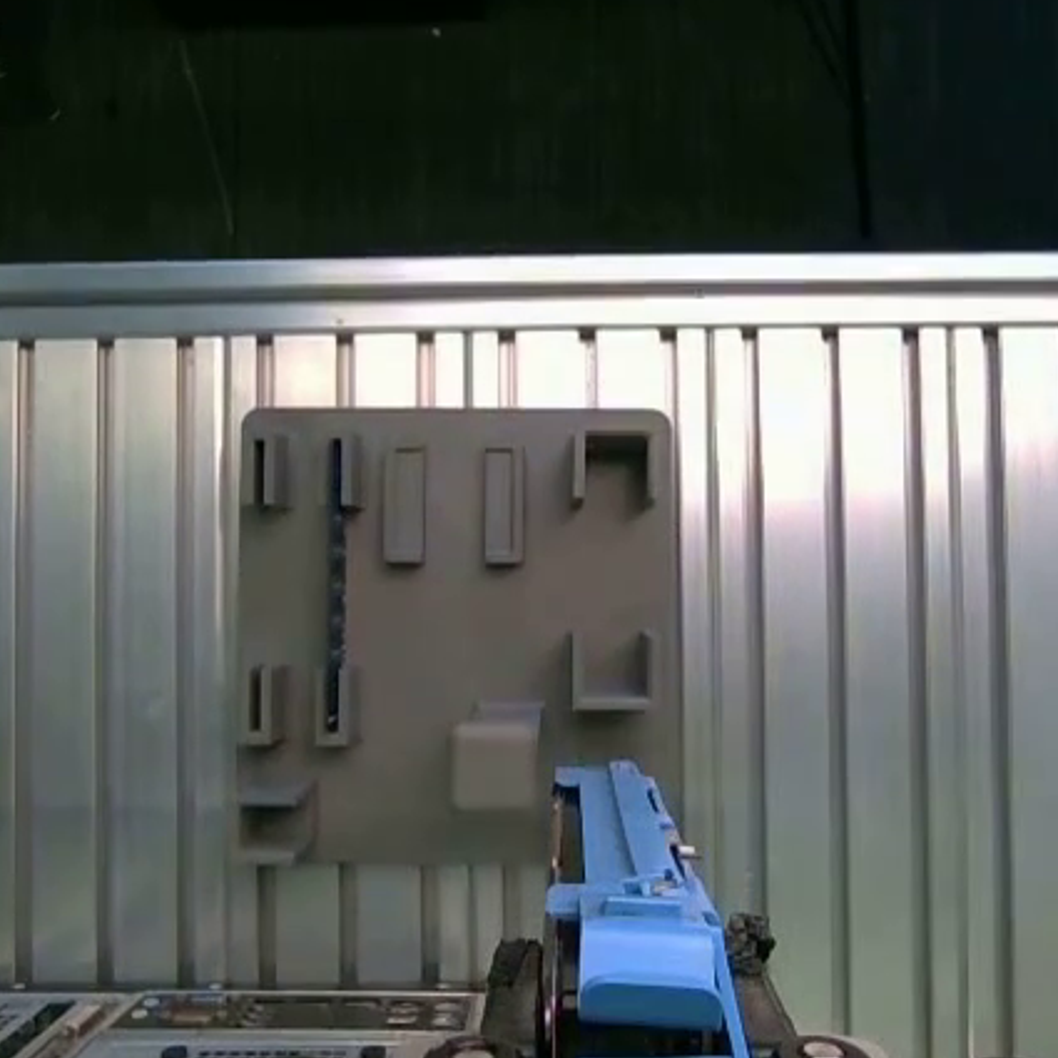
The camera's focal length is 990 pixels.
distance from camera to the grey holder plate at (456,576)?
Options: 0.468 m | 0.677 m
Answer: 0.468 m
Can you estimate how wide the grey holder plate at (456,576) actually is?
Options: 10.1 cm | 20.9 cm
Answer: 20.9 cm
